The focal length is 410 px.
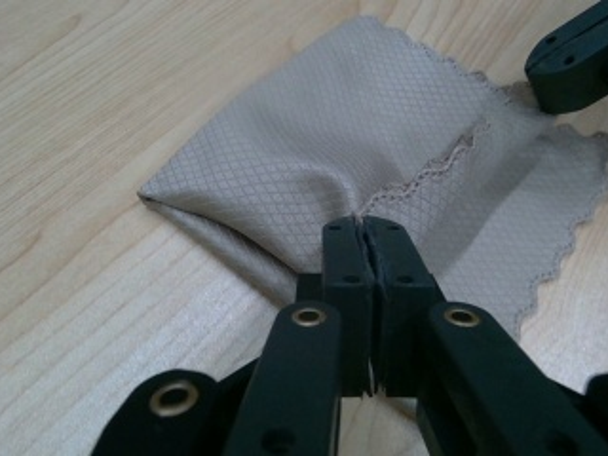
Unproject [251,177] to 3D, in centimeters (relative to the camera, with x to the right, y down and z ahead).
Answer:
(-1.4, -1.4, 11.6)

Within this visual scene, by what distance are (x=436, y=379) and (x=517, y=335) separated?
0.213ft

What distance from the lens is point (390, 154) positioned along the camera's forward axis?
13.7cm

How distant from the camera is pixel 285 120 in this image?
14.0 centimetres

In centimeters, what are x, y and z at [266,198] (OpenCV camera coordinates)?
(-1.0, -0.8, 11.2)

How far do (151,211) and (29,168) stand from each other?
2.15 inches

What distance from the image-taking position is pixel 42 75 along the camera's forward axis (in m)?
0.188

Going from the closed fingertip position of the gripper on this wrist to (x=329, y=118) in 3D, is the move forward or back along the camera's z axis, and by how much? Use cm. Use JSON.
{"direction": "forward", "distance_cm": 3.3}

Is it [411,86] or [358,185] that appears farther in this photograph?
[411,86]

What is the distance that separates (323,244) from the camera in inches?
3.74

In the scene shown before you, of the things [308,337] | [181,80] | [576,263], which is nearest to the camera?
[308,337]

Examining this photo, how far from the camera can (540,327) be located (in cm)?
12.3

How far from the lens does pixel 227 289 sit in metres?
0.133

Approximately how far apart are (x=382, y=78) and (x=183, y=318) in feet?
0.382

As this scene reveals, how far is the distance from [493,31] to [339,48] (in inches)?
3.29

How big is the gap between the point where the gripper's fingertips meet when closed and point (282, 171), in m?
0.030

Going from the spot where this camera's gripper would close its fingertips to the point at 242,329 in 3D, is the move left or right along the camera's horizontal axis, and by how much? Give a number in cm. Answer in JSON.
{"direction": "left", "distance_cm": 3.3}

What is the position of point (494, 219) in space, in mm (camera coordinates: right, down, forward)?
(66, -3, 139)

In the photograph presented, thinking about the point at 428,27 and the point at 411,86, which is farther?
the point at 428,27

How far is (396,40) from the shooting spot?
175 mm

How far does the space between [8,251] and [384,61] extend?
15.6 centimetres

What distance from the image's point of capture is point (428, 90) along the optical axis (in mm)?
158

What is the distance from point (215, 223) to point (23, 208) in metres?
0.074

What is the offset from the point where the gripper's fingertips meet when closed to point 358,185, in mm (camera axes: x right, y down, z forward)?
(1, -19, 1)

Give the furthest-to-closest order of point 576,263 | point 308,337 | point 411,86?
point 411,86
point 576,263
point 308,337

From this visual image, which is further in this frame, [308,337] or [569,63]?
[569,63]

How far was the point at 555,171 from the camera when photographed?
0.151 m
